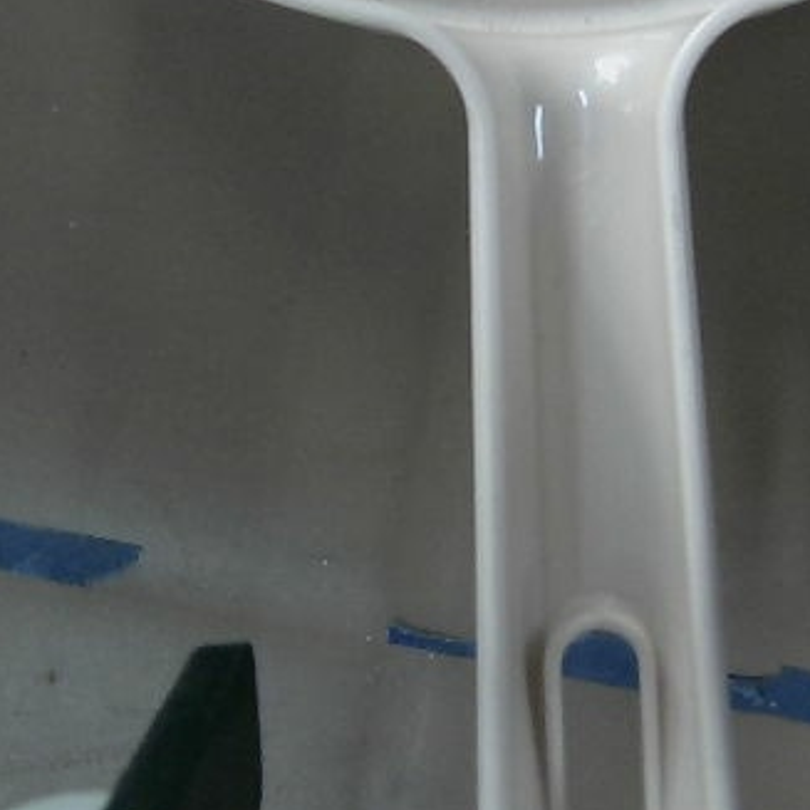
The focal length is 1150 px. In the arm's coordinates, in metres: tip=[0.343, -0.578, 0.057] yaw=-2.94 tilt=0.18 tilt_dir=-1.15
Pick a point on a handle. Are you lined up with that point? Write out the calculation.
Handle: at (595, 523)
Spot straight below the gripper: (588, 577)
Gap right in the picture ≈ 0.000 m
Gap up in the picture ≈ 0.022 m
Picture right, in the arm's axes = (cos(yaw), sin(yaw)) = (cos(-2.94), sin(-2.94)) = (-0.980, -0.200)
Picture up, in the arm's axes = (-sin(yaw), cos(yaw)) = (0.200, -0.980)
Move = gap right * picture right + gap up * picture up = 0.000 * (-0.980, -0.200) + 0.022 * (0.200, -0.980) = (0.004, -0.022) m
Target = tip + move = (0.343, -0.578) + (0.004, -0.022) = (0.347, -0.600) m
Distance to move = sqrt(0.004^2 + (-0.022)^2) = 0.022 m
Lined up (within 0.02 m)? 0.022 >= 0.02, so no
